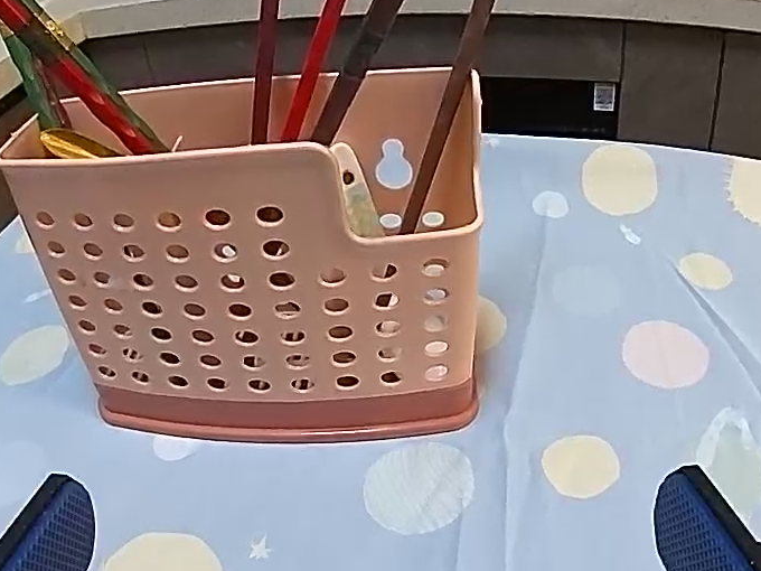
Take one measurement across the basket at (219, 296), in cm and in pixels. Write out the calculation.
Physical span ~ 16.1 cm
Opposite edges: (237, 79), (242, 440)
Apparent span = sqrt((242 - 237)**2 + (440 - 79)**2) = 361 px
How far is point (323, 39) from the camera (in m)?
0.26
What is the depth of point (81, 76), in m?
0.23
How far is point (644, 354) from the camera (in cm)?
33.3
